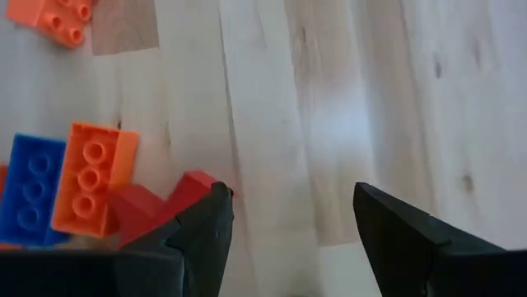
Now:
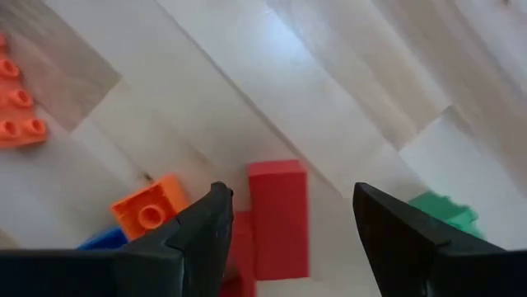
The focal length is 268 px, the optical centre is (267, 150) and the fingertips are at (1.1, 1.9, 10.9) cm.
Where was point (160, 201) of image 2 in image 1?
[110, 146]
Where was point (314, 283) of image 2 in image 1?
out of view
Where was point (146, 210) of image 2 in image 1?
[95, 145]
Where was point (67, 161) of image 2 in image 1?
[75, 73]
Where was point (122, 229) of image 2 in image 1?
[66, 144]
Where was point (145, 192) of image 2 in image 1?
[104, 131]
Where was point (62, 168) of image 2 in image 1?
[68, 75]
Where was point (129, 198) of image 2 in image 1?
[90, 126]
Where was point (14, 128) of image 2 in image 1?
[59, 24]
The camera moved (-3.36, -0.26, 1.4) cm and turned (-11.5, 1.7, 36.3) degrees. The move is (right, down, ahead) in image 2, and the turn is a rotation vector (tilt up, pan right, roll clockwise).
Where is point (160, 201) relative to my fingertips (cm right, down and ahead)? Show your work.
Match in image 1: (110, 146)
Lens distortion: small
Without the rotation = (110, 146) rotated by (11.5, -1.7, -36.3) degrees = (114, 192)
Shift in x = 114 − 160 = -46 px
Pixels from centre = 114 − 267 = -153 px
Depth = (focal length × move right − pixels from centre × move ahead) ÷ shift = (268 × (-3.36) − (-153) × 1.4) ÷ (-46) = (-900.48 − (-214.2)) ÷ (-46) = -686.28 ÷ (-46) = 14.9 cm
Right of the camera = (x − centre x) × depth ÷ focal length = (160 − 267) × 14.9 ÷ 268 = -5.9 cm
Down from the camera = (y − centre y) × depth ÷ focal length = (201 − 150) × 14.9 ÷ 268 = 2.8 cm
Offset = (right, down, depth) − fingertips = (-5.9, 2.8, 14.9) − (1.1, 1.9, 10.9) = (-7.0, 0.9, 4.0) cm
Is that point where the fingertips would close? no
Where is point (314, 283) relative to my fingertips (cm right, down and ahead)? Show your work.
Match in image 1: out of view, so can't triangulate
Estimated depth ≈ 18.2 cm
Right of the camera = (x − centre x) × depth ÷ focal length = (314 − 267) × 18.2 ÷ 268 = 3.2 cm
Down from the camera = (y − centre y) × depth ÷ focal length = (283 − 150) × 18.2 ÷ 268 = 9.0 cm
Offset = (right, down, depth) − fingertips = (3.2, 9.0, 18.2) − (1.1, 1.9, 10.9) = (2.1, 7.1, 7.3) cm
Is that point where the fingertips would close? no
